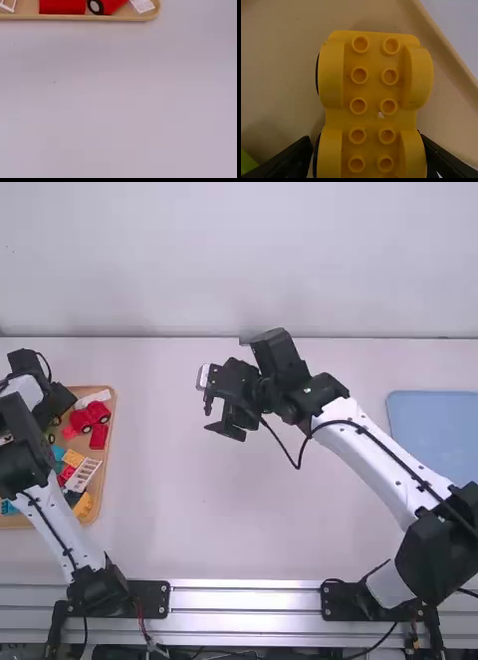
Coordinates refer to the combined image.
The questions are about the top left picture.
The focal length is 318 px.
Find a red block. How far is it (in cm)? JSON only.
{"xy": [60, 1], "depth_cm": 43.1}
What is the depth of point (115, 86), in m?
0.420
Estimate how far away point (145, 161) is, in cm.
38.5
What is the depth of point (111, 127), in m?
0.394
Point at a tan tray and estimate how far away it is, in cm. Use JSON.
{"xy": [2, 15], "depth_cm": 41.4}
